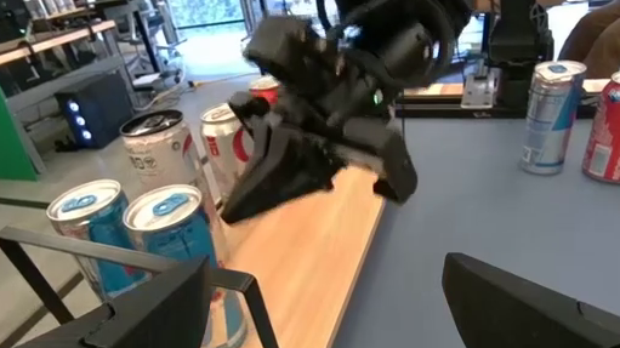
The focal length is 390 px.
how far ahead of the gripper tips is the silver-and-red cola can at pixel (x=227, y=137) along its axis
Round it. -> About 31 centimetres, forward only.
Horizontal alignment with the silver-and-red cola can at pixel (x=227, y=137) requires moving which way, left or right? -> Confirmed: left.
